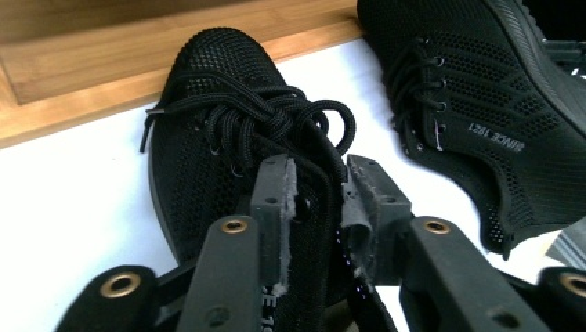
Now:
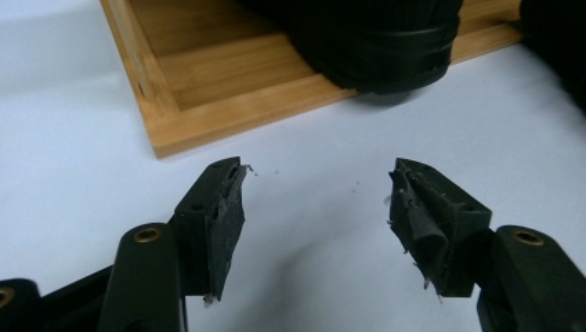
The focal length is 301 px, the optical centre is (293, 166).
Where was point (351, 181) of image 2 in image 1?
hidden
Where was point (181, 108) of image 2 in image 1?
[20, 102]
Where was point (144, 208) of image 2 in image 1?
out of view
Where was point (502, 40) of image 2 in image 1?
[344, 36]
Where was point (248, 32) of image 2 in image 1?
[102, 21]
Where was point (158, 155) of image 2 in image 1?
out of view
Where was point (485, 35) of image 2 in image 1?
[330, 31]
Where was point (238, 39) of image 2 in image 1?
[90, 28]
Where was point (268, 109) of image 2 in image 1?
[108, 103]
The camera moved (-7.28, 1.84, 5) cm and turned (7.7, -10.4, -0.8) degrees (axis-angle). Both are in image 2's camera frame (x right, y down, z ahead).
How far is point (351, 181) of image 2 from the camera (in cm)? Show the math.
Same point in image 1: hidden, so can't triangulate
Depth by eye ≈ 16.5 cm
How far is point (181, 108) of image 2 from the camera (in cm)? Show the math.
Same point in image 1: (20, 102)
Lens distortion: small
With the camera's turn undone = (20, 102) rotated by (-7.7, 10.4, 0.8) degrees = (110, 146)
Shift in x = 110 - 181 = -71 px
Pixels from centre = 110 - 293 = -183 px
Depth = (focal length * move right - pixels from centre * move ahead) / shift = (301 * (-7.28) - (-183) * 5) / (-71) = (-2191.28 - (-915)) / (-71) = -1276.28 / (-71) = 18.0 cm
